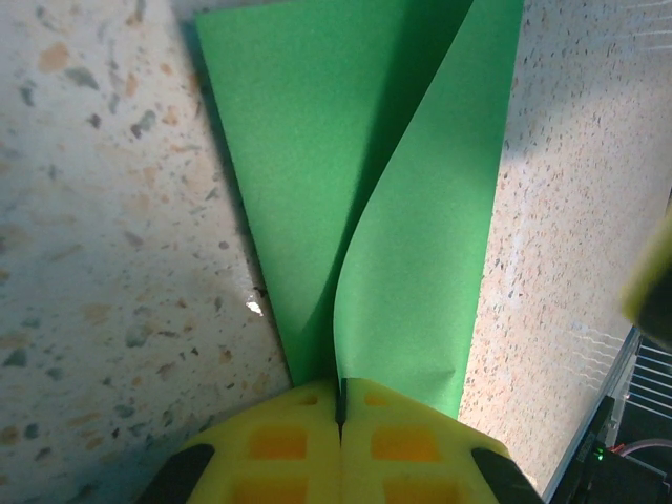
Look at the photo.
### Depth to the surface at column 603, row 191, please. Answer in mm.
around 247 millimetres

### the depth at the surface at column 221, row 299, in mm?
around 69 millimetres

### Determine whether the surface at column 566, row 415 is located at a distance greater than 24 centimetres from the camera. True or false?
true

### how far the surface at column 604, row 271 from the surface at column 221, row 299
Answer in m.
around 0.325 metres

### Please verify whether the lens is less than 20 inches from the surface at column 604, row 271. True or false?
true

